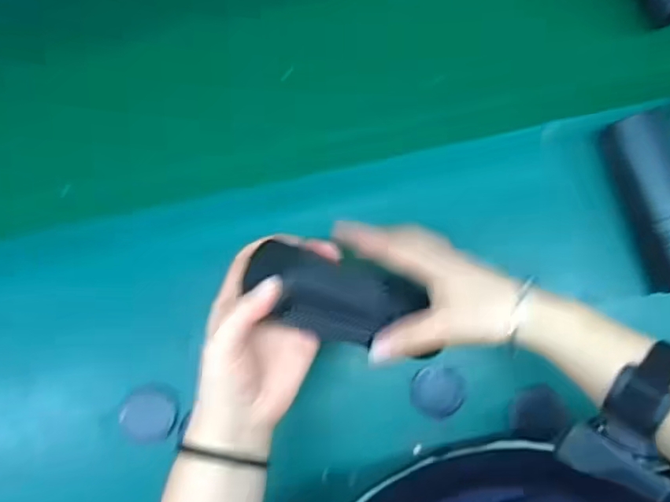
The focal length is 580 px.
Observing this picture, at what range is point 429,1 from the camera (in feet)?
3.213

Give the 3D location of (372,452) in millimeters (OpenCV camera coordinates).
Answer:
(39, 194, 540)

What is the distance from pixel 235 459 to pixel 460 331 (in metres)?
0.170

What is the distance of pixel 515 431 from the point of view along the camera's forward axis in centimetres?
50.3

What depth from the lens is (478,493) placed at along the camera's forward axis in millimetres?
345

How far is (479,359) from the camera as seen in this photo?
52.1 centimetres

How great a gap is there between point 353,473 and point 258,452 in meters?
0.184

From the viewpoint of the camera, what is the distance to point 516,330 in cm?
37.3

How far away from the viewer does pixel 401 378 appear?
1.771ft

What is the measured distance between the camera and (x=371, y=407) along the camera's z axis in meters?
0.542

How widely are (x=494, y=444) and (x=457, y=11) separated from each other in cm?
75.6

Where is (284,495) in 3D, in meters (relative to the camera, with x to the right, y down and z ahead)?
(-0.042, 0.225, 0.526)

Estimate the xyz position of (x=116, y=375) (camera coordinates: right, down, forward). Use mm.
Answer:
(-231, 139, 657)

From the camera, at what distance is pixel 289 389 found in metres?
0.404

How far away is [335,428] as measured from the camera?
54.0cm
